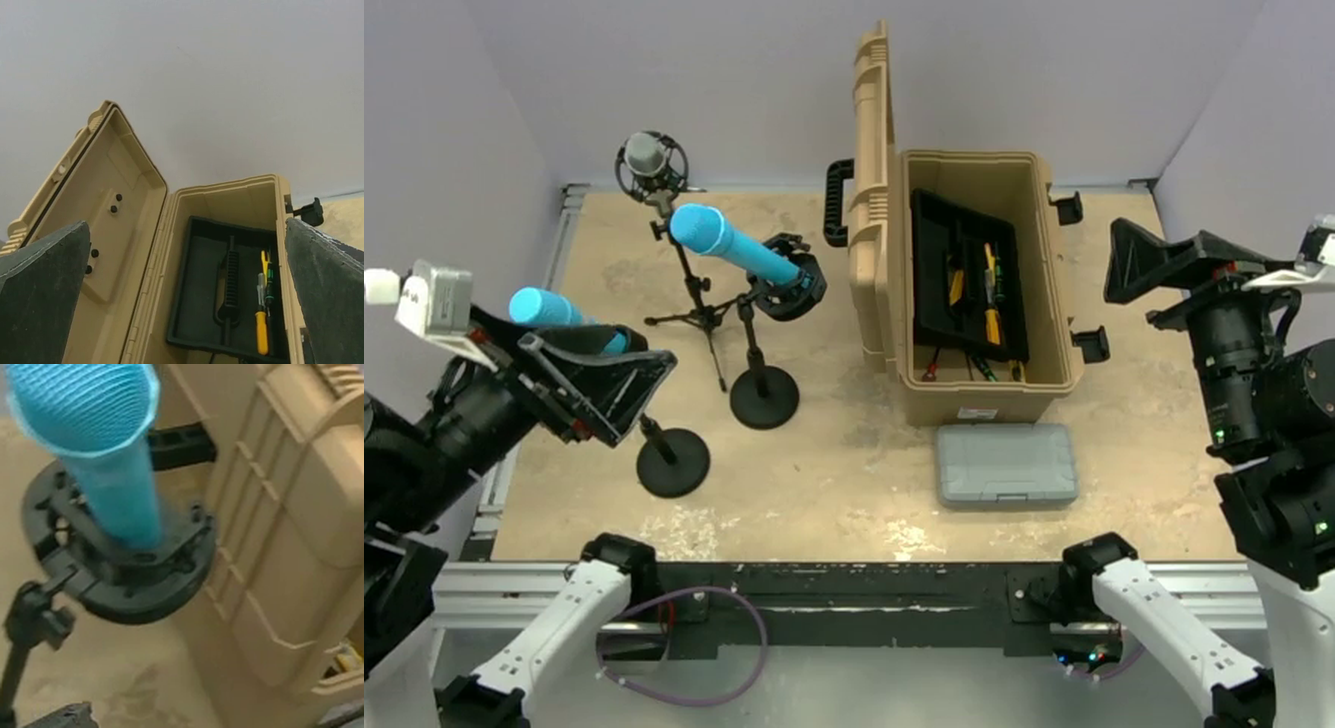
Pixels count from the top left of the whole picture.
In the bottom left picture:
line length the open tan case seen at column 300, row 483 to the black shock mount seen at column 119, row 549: 107 millimetres
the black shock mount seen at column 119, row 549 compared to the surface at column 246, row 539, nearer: the black shock mount seen at column 119, row 549
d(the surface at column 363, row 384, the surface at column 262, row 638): 186 millimetres
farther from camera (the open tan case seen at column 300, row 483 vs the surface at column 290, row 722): the surface at column 290, row 722
